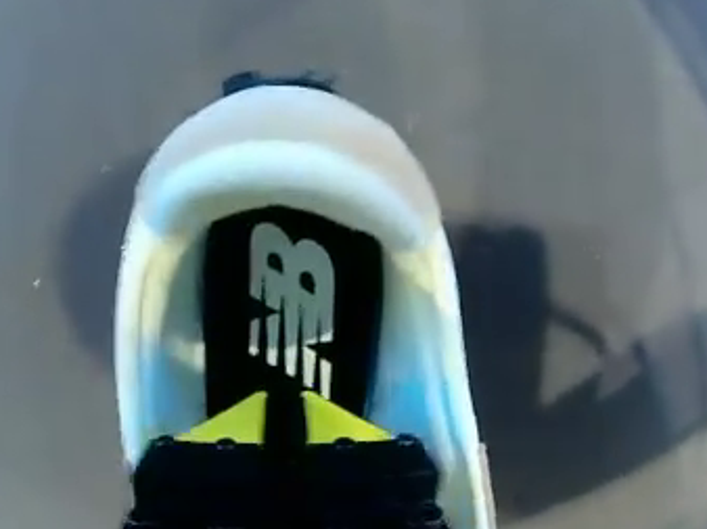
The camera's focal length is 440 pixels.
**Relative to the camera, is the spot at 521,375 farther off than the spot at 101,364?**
yes

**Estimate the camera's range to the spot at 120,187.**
About 16.6 cm from the camera.

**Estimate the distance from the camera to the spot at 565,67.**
19.3 cm.

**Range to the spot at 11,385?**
16.6 cm.

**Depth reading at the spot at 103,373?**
Somewhere near 17.3 cm.

